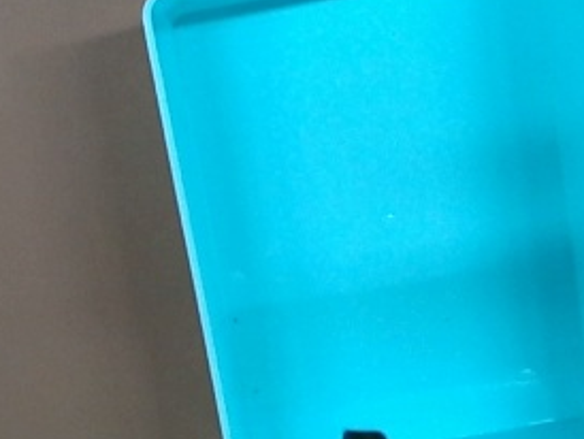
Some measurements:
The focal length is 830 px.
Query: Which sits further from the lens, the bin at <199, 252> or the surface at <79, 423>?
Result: surface at <79, 423>
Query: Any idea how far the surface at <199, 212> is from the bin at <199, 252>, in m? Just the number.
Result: 0.03
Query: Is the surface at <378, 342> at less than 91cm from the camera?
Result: yep
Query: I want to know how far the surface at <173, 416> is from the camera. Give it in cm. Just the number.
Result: 54
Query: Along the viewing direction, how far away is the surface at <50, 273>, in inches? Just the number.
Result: 20
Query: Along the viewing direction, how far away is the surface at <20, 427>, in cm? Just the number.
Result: 53
